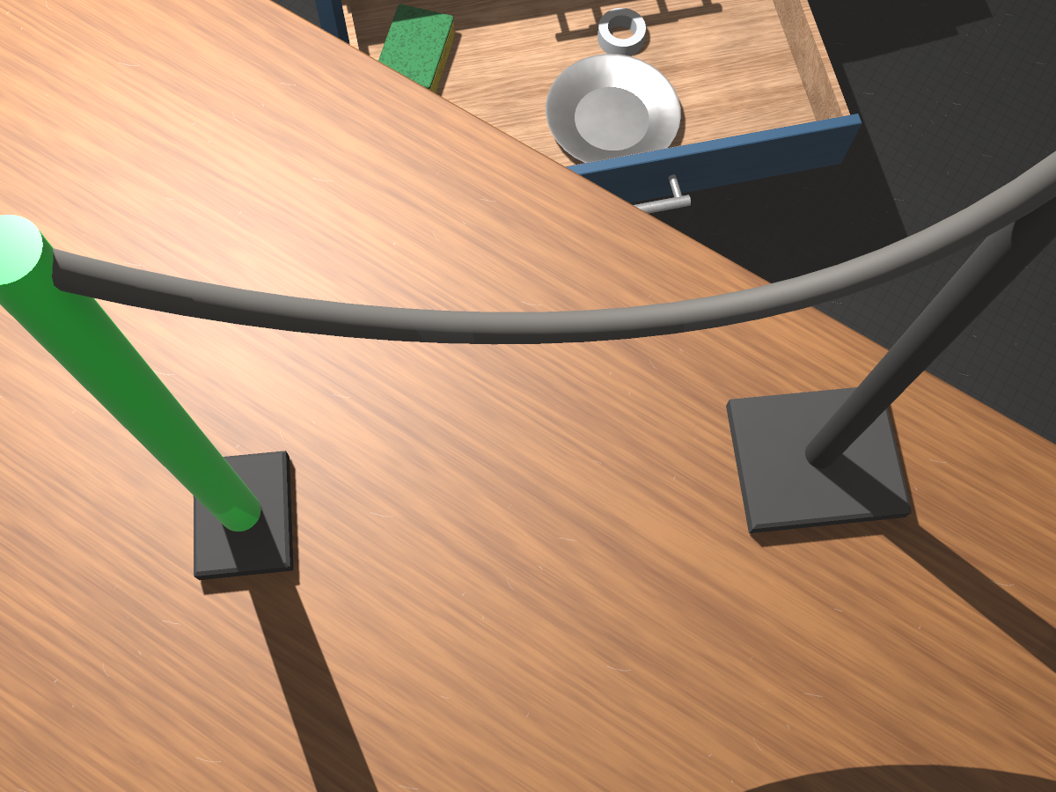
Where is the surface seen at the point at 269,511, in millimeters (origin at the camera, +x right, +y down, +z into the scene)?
(-143, 64, 614)

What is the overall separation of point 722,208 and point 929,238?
1055 mm

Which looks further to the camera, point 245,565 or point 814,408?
point 814,408

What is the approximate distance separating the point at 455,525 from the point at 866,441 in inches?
9.47

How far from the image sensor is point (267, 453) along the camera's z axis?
2.054 ft

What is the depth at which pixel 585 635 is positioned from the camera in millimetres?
609

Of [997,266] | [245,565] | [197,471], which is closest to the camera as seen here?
[997,266]

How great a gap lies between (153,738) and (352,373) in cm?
22.8

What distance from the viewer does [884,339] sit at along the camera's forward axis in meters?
1.356

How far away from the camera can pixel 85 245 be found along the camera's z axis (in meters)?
0.684

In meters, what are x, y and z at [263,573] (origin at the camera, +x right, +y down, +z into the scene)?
(-0.147, 0.098, 0.614)

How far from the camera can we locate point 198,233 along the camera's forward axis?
2.259 feet

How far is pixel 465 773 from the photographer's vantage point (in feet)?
1.913

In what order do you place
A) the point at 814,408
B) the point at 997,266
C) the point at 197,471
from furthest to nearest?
the point at 814,408, the point at 197,471, the point at 997,266

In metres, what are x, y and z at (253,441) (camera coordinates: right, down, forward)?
(-0.159, 0.026, 0.643)

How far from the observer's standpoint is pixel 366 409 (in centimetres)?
65.1

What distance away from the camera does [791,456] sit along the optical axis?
632 millimetres

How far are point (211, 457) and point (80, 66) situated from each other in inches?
14.19

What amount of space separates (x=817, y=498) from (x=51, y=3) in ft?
1.950

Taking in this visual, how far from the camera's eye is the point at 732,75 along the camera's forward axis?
48.34 inches

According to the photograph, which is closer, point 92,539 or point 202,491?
point 202,491

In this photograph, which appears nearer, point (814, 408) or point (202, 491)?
point (202, 491)
